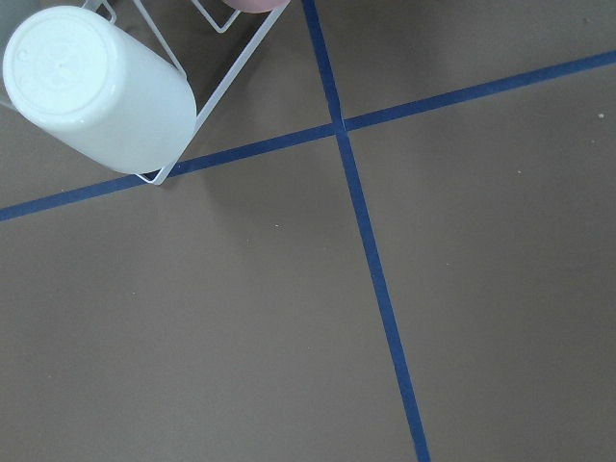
How distant is point (349, 310) from point (471, 181)? (in cm) Leave out the unit.

13.6

Estimate the distance from the camera to point (261, 310). (in cm) Leave out the unit.

34.9

What's the depth of point (470, 385) in this frame? (in cm) Leave out the unit.

34.1

What's the camera's distance to point (57, 397)? (in cm) Leave out the unit.

35.7

